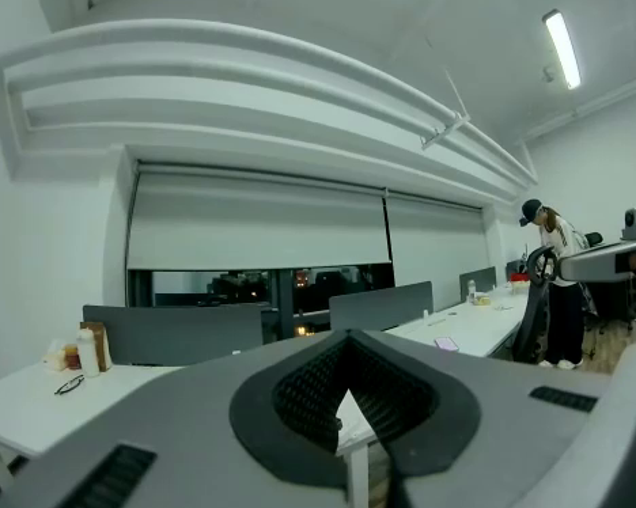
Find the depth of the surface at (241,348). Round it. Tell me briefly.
The scene depth at the surface at (241,348) is 84 cm.
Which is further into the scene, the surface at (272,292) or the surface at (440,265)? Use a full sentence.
Of the surface at (272,292) and the surface at (440,265), the one sitting further away is the surface at (440,265).
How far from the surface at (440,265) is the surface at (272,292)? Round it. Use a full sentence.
The vector from the surface at (272,292) to the surface at (440,265) has a length of 152 cm.
